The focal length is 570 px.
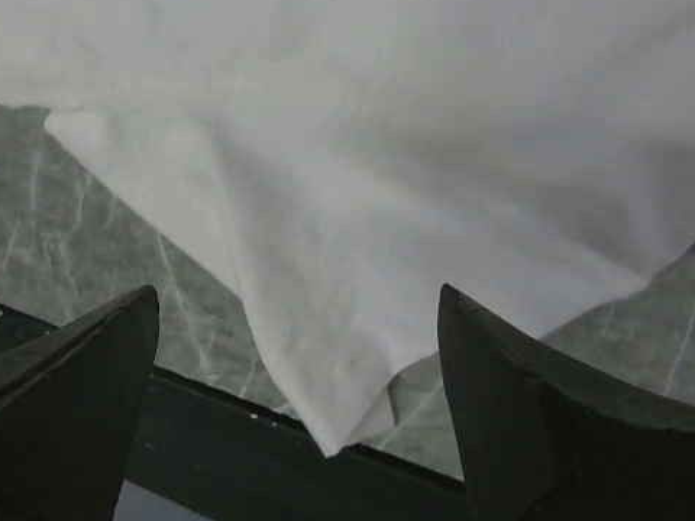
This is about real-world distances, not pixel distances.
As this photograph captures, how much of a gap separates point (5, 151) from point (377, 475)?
238mm

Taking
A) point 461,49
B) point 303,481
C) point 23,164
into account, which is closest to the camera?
point 461,49

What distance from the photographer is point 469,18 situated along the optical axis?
15.5 centimetres

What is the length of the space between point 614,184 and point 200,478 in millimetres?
290

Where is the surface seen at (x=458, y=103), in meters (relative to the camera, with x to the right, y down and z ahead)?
(0.033, -0.047, 0.170)

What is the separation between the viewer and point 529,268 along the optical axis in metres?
0.19

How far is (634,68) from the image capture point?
148mm

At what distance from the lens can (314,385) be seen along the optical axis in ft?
0.79

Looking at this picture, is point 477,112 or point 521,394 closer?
point 521,394

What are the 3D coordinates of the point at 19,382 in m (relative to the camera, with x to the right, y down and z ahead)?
(-0.049, 0.018, 0.083)

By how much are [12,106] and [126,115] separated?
0.06 meters

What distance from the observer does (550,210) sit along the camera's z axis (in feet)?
0.58

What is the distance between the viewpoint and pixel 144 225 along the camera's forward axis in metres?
0.25

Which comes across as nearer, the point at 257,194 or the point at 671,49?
the point at 671,49

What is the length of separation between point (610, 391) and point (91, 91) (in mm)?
209

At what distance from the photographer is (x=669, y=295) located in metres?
0.18

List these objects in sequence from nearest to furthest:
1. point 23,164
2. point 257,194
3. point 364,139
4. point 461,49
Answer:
1. point 461,49
2. point 364,139
3. point 257,194
4. point 23,164

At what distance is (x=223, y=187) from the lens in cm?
21.2

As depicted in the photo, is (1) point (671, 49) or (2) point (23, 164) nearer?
(1) point (671, 49)

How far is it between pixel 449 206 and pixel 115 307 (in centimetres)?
11.2

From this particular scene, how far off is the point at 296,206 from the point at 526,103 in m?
0.09

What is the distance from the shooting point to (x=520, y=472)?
0.09m

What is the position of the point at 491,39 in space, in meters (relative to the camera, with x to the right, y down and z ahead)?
(0.040, -0.061, 0.156)
